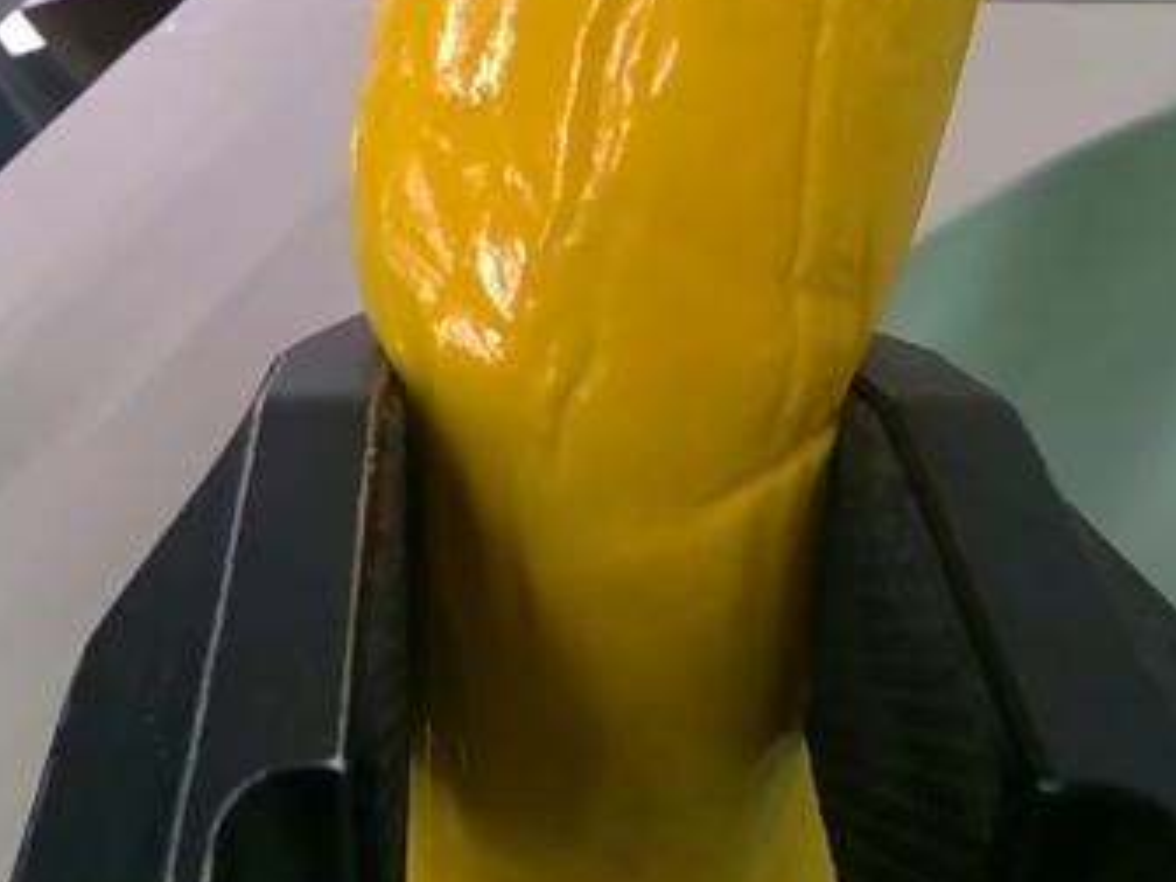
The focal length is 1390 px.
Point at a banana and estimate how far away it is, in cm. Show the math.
Pixel: (687, 323)
Edges: (354, 214), (887, 289)
Size in the image = sqrt((887 - 354)^2 + (289 - 214)^2) = 538 px
Actual size: about 2.9 cm
Depth = focal length * actual size / size in the image = 1390 * 2.9 / 538 = 7.5 cm
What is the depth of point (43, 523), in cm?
39.1
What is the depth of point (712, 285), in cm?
6.8
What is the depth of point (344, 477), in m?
0.068
